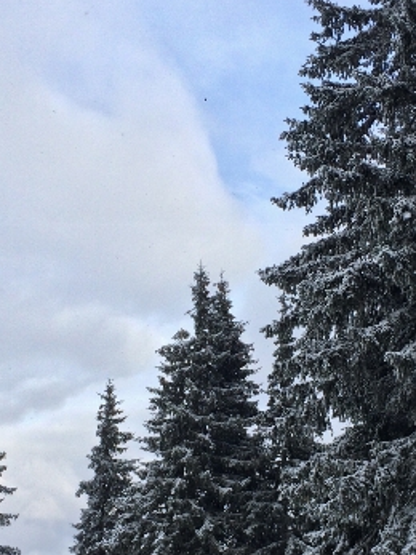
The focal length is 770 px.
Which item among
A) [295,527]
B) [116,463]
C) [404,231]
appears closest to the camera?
[404,231]

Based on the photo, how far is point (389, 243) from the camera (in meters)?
13.0

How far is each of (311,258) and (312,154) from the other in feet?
6.31

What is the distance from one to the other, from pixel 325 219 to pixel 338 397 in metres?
3.75

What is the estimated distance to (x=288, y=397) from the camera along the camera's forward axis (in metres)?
13.4

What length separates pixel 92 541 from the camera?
28491mm

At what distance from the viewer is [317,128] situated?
14.8 metres

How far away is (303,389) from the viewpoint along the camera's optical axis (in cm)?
1299

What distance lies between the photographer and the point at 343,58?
1526cm

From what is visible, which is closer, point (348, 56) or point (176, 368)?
point (348, 56)

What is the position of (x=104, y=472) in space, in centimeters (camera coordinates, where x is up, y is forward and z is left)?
(-770, 2966, 407)

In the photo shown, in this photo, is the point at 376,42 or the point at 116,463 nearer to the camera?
the point at 376,42

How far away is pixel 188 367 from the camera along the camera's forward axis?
25477mm

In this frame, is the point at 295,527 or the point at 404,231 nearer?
the point at 404,231

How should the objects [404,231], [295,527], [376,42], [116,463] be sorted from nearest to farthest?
[404,231]
[376,42]
[295,527]
[116,463]

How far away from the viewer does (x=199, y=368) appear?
2549 cm

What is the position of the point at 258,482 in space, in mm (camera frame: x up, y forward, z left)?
(-6794, 24820, -1677)

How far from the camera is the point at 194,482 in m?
23.9

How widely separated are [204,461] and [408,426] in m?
12.0

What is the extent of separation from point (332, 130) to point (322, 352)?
4586 millimetres

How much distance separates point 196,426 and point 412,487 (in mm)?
13102

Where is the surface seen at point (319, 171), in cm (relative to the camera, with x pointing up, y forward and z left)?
(177, 1319, -189)

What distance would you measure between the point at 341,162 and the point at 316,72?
2259 mm
